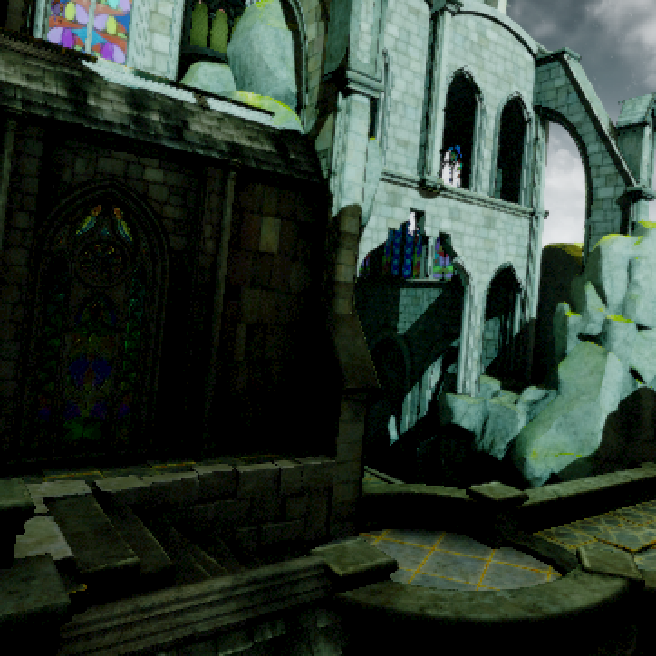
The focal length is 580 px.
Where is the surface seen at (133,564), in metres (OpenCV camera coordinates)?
(-2.16, 2.69, 7.32)

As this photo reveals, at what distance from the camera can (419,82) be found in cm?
1915

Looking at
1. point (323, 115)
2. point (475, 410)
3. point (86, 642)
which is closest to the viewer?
point (86, 642)

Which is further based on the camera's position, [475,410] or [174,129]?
[475,410]

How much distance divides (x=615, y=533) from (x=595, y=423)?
4619mm

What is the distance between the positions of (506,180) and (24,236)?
18910 mm

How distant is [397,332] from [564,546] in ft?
58.8

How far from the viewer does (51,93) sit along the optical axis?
1063 centimetres

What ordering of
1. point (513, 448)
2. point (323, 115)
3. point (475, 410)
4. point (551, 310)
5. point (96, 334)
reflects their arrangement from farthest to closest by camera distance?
1. point (551, 310)
2. point (475, 410)
3. point (513, 448)
4. point (96, 334)
5. point (323, 115)

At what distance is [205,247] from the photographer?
11546 mm

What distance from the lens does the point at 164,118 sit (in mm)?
11661

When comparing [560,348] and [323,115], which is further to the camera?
[560,348]

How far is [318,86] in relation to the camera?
1340 centimetres

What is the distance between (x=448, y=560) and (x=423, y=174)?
492 inches

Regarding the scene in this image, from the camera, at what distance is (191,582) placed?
7.64 metres

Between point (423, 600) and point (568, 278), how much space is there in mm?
17075

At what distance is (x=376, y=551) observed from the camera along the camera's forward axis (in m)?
8.66

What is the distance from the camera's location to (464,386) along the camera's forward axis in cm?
2096

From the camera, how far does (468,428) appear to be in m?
20.5

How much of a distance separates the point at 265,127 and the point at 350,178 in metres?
2.34

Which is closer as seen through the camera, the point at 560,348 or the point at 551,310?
the point at 560,348

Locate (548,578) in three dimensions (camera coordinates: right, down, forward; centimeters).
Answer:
(409, 461, 1050)

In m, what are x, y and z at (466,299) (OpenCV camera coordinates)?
(5.19, -1.07, 20.92)
